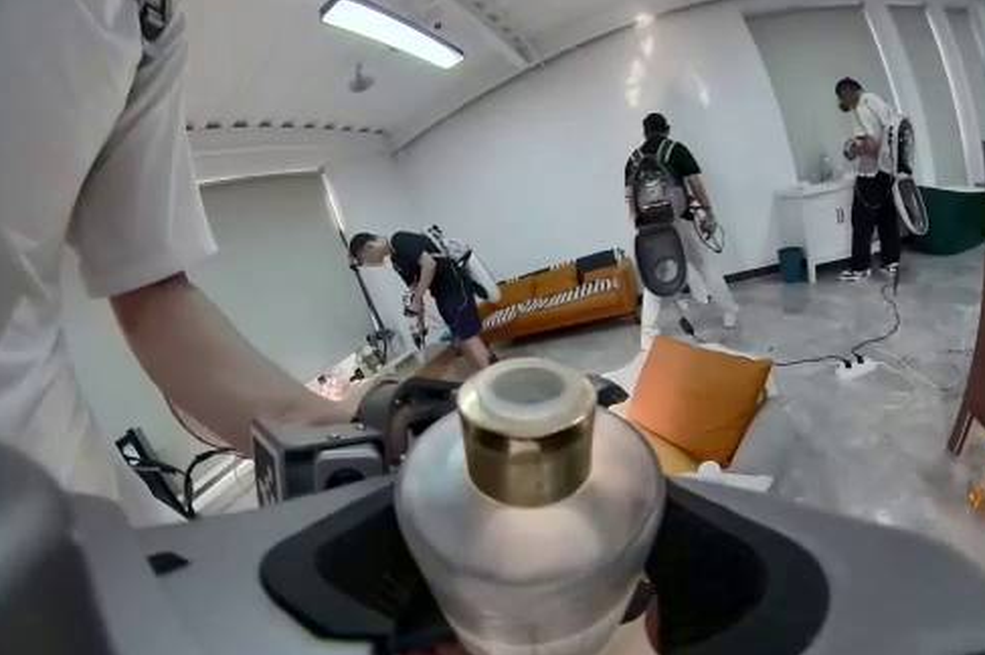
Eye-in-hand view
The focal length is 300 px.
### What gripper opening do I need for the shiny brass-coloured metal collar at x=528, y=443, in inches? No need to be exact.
1 in

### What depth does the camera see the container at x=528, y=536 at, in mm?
59 mm

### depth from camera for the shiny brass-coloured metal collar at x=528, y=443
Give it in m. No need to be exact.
0.06 m

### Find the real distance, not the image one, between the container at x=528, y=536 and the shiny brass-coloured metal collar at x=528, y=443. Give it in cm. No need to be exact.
2 cm

